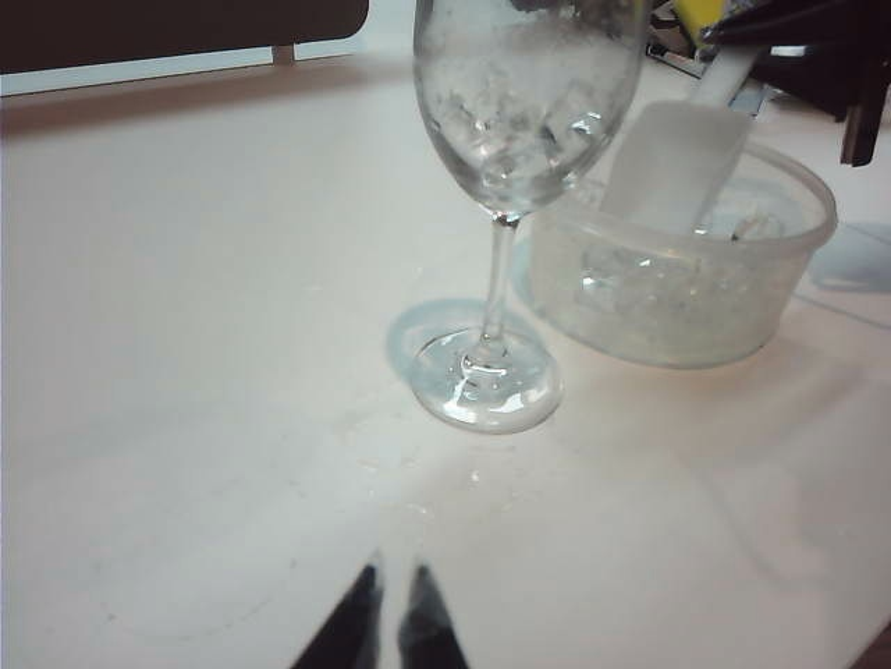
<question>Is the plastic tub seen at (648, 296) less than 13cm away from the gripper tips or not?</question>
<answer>no</answer>
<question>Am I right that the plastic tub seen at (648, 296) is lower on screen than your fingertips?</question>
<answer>no</answer>
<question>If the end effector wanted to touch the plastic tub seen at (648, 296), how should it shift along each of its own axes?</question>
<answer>9.9cm right / 5.2cm down / 21.3cm forward</answer>
